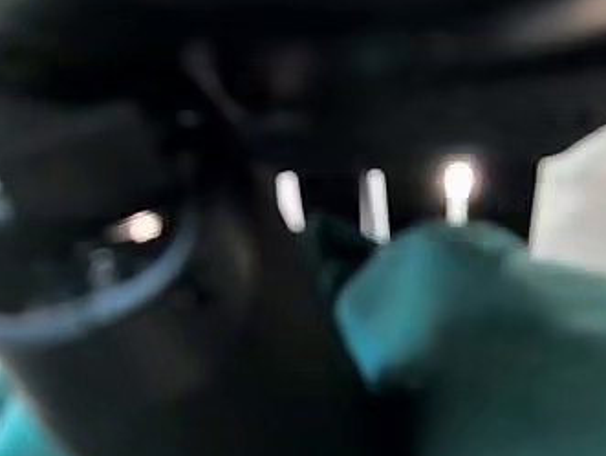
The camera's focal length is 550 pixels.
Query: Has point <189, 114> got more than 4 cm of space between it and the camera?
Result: yes
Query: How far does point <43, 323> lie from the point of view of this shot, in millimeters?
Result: approx. 57 mm
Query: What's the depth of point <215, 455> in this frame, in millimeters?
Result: approx. 63 mm
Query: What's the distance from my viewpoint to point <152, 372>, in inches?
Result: approx. 2.3 in
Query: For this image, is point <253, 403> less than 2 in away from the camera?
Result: no
